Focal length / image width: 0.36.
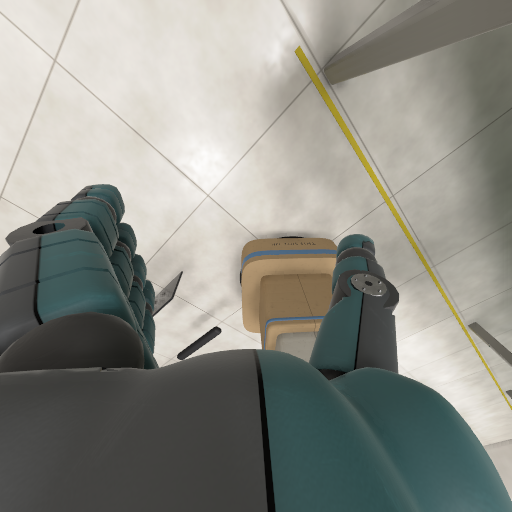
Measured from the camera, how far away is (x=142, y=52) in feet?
2.099

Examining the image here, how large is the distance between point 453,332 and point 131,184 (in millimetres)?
2393

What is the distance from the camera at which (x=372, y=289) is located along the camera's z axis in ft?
0.359

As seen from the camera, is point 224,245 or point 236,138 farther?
point 224,245

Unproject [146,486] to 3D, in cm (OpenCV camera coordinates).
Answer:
(-1.1, 2.3, 2.0)

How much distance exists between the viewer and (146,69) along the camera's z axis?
26.06 inches

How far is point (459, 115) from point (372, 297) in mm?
1142

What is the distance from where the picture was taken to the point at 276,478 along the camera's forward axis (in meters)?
0.020

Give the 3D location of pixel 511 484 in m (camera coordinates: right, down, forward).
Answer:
(4.205, 3.761, 3.382)

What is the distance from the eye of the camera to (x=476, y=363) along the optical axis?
6.373ft

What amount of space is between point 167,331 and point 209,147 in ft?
3.900

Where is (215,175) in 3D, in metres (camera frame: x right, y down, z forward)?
(-0.169, -0.335, 0.856)

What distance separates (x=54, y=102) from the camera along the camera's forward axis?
69.3cm

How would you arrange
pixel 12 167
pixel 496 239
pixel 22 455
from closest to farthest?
1. pixel 22 455
2. pixel 12 167
3. pixel 496 239

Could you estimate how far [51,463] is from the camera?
25 mm

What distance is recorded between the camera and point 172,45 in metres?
0.635

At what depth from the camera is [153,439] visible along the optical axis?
0.023 m

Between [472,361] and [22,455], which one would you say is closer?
[22,455]

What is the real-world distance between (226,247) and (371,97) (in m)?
0.836

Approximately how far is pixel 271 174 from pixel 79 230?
2.846ft

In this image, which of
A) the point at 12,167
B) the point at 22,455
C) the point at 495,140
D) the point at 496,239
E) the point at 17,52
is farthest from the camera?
the point at 496,239

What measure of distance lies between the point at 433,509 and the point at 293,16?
0.961 meters

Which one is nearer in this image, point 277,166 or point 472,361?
point 277,166
